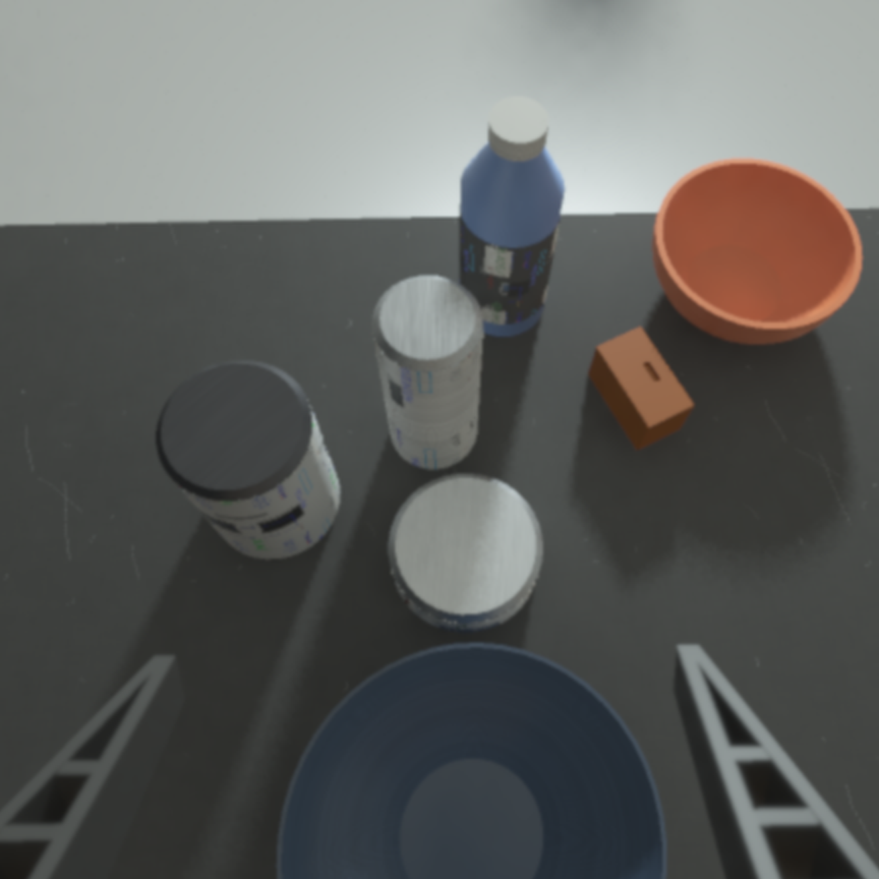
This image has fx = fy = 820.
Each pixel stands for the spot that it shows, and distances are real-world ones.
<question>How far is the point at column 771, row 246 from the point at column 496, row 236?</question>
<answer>about 228 mm</answer>
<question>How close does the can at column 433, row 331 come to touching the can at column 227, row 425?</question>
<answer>about 39 mm</answer>
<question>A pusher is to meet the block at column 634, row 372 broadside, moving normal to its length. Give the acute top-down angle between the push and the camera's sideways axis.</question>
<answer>about 24 degrees</answer>
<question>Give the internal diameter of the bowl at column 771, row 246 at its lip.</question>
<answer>about 122 mm</answer>
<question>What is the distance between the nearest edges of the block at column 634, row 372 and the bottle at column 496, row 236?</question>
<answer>about 50 mm</answer>
